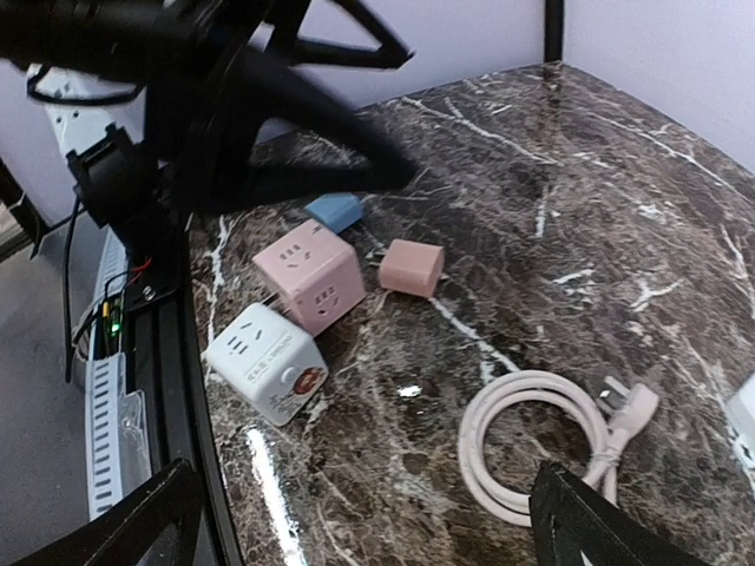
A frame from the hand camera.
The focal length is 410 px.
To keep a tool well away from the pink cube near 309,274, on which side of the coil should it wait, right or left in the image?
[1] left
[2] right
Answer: 2
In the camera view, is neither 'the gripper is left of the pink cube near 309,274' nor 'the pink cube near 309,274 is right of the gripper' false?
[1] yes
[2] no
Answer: 2
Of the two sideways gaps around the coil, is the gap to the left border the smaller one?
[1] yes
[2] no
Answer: 2
